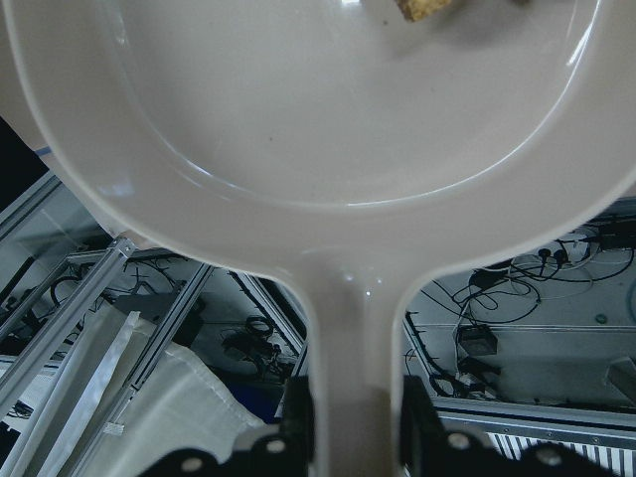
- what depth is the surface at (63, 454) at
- 51.9 inches
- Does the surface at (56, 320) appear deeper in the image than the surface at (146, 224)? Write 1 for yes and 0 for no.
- 1
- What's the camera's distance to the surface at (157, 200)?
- 6.6 inches
